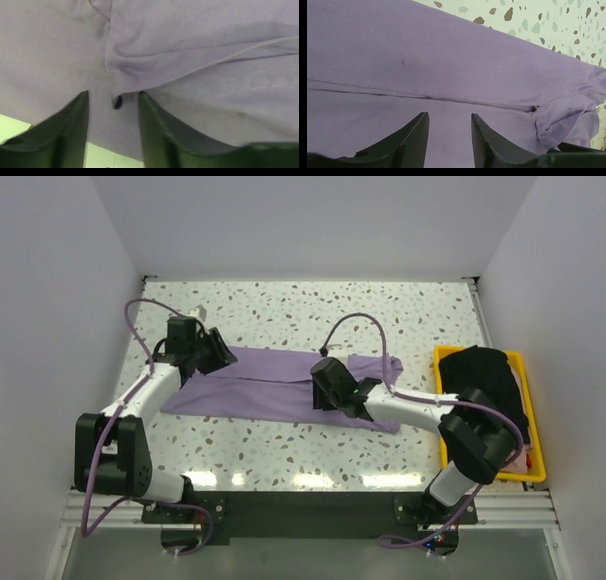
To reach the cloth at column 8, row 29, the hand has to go left.
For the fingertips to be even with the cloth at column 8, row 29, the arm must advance 6.8 cm.
